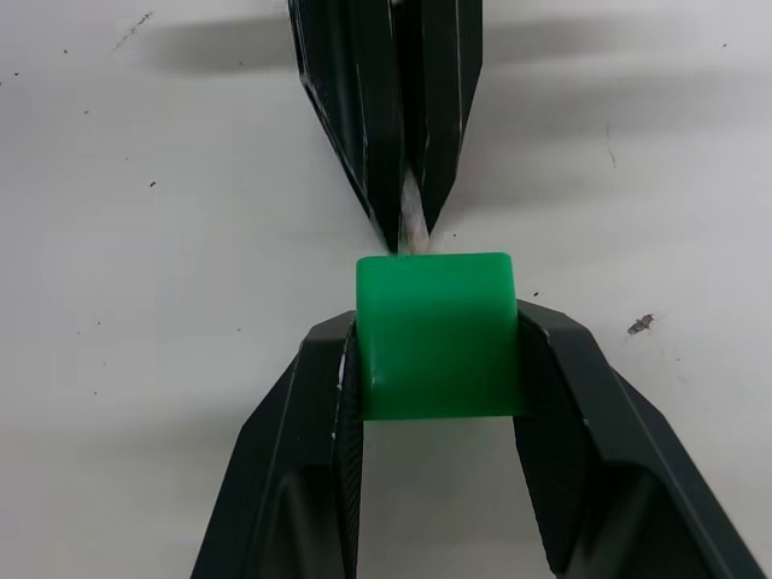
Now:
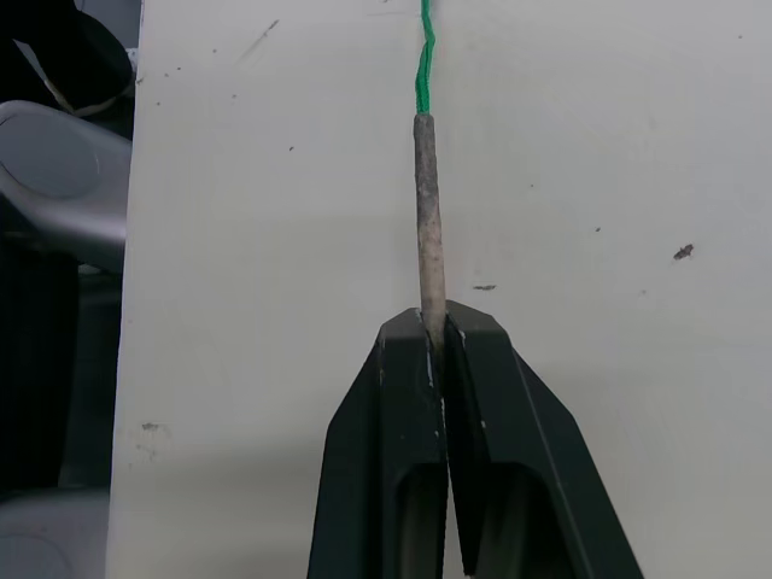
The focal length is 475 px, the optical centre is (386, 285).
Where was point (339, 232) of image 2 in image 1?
[206, 292]
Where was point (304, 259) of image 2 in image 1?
[160, 327]
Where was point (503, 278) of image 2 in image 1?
hidden
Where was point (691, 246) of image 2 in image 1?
[651, 317]
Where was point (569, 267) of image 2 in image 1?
hidden
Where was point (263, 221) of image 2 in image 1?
[113, 275]
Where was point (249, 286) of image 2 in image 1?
[89, 360]
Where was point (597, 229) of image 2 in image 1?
[535, 293]
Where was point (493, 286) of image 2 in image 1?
hidden
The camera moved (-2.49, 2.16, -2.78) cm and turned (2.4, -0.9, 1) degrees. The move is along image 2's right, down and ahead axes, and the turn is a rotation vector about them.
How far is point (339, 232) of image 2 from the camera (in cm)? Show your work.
In image 1: (206, 292)
Lens distortion: small
Without the rotation = (206, 292) rotated by (-2.4, 0.9, -1) degrees = (215, 315)
Disparity in x = 215 - 339 = -124 px
Pixels from centre = 215 - 386 = -171 px
Depth = (focal length * move right - pixels from centre * move ahead) / disparity = (475 * (-2.49) - (-171) * (-2.78)) / (-124) = (-1182.75 - 475.38) / (-124) = -1658.13 / (-124) = 13.4 cm
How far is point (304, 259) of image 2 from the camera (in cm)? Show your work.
In image 1: (160, 327)
Lens distortion: small
Without the rotation = (160, 327) rotated by (-2.4, 0.9, -1) degrees = (169, 351)
Disparity in x = 169 - 304 = -135 px
Pixels from centre = 169 - 386 = -217 px
Depth = (focal length * move right - pixels from centre * move ahead) / disparity = (475 * (-2.49) - (-217) * (-2.78)) / (-135) = (-1182.75 - 603.26) / (-135) = -1786.01 / (-135) = 13.2 cm
